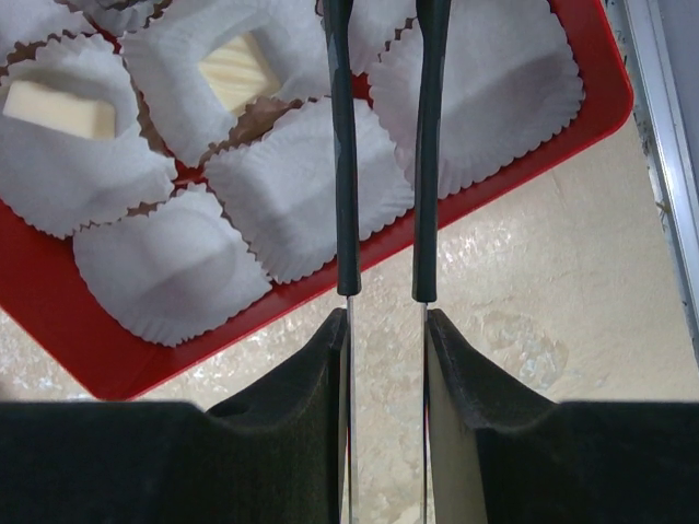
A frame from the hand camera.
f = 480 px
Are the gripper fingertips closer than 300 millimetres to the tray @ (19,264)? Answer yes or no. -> yes
